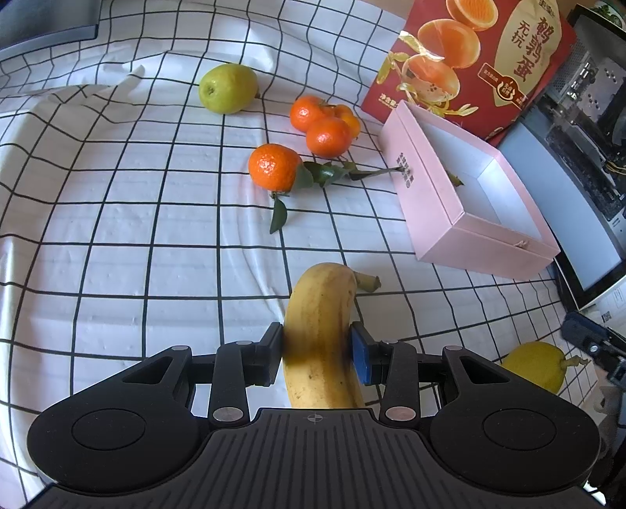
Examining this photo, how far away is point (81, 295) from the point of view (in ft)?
0.46

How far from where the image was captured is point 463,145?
0.36m

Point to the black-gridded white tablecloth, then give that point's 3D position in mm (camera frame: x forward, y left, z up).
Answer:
(117, 243), at (168, 134, 10)

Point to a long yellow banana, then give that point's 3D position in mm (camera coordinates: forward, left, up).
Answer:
(321, 333), at (131, -4, -34)

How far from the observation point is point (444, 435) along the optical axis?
0.05m

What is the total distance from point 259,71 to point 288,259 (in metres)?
0.25

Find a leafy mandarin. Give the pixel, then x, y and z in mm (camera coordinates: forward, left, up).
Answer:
[274, 166], at (208, 29, 68)

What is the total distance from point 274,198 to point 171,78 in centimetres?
20.7

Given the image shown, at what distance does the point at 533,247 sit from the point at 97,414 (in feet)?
1.17

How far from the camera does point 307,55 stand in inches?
12.77

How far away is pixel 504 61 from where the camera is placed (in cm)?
27.7

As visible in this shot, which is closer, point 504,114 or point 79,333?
point 79,333

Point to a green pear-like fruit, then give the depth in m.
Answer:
(227, 88), 0.247 m

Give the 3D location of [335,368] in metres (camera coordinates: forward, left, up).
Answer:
(0.122, -0.009, -0.048)

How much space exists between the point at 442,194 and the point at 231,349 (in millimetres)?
216

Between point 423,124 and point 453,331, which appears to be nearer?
point 453,331

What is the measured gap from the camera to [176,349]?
0.09 meters

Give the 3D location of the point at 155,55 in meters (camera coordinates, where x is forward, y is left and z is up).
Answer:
(0.249, 0.188, 0.242)

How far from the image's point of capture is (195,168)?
8.96 inches

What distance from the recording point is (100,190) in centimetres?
18.3

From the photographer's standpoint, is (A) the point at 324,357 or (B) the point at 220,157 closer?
(A) the point at 324,357
